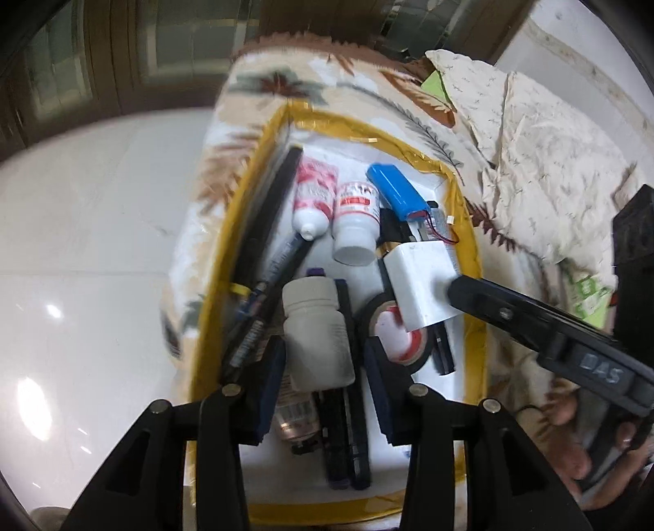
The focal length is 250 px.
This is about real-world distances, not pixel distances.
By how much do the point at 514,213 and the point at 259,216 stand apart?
12.84 inches

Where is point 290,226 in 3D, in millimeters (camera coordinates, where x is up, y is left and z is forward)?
(37, 25, 186)

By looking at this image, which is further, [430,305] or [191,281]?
[191,281]

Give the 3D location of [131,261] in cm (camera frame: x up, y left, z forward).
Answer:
(3.9, 51.1, 52.3)

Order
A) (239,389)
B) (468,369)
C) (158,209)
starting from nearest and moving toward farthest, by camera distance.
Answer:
(239,389)
(468,369)
(158,209)

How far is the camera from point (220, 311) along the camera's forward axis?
126 mm

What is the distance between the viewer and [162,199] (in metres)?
0.619

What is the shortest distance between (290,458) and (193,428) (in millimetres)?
92

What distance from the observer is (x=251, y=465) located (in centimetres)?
11.7

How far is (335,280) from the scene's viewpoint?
170mm

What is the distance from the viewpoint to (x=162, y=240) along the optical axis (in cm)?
57.1

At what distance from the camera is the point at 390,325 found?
16.7cm

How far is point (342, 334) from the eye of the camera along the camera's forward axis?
0.118 meters

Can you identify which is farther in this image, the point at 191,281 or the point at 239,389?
the point at 191,281

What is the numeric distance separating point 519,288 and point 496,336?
0.318 feet

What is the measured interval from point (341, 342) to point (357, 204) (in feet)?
0.324

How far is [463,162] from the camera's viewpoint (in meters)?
0.315
